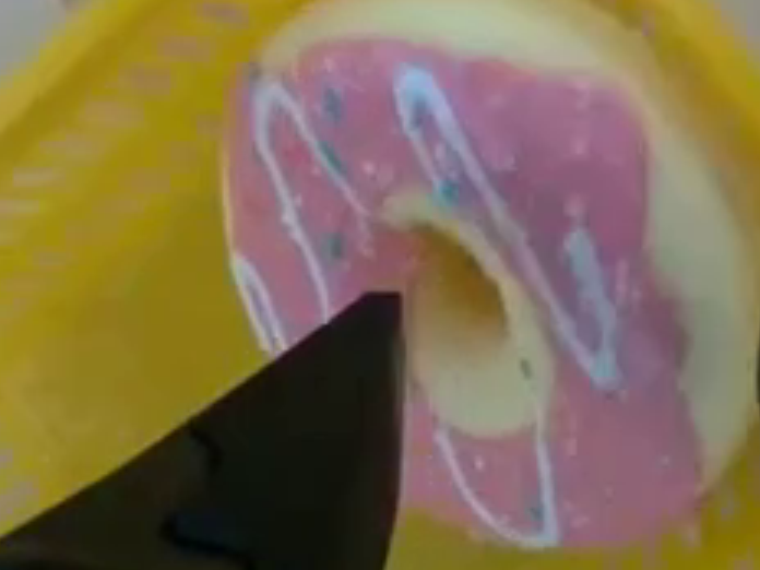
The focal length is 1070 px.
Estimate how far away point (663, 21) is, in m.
0.12
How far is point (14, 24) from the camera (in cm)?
19.2
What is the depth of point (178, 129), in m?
0.16
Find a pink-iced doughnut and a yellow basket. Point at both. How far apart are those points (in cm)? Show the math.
Pink-iced doughnut: at (466, 158), depth: about 11.8 cm
Yellow basket: at (8, 332), depth: about 18.4 cm
Offset across the image: about 8.6 cm
Depth offset = 18.4 - 11.8 = 6.6 cm
Distance = sqrt(offset across the image^2 + depth offset^2) = sqrt(8.6^2 + 6.6^2) = 10.8 cm
